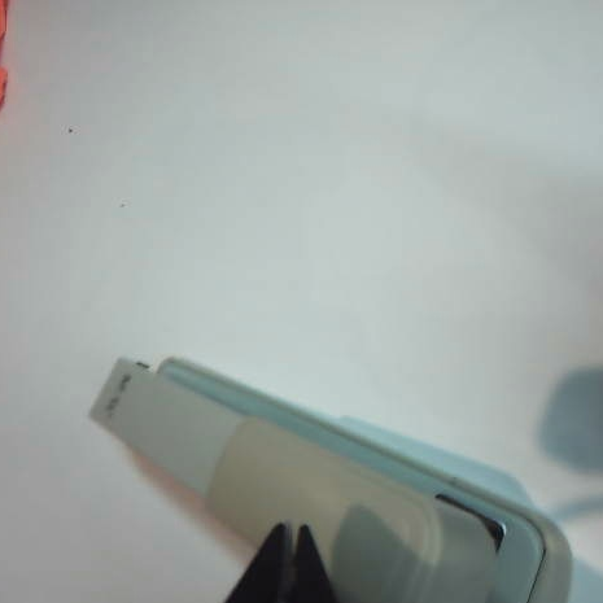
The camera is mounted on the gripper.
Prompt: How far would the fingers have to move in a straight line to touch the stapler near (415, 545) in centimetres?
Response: 2.6cm

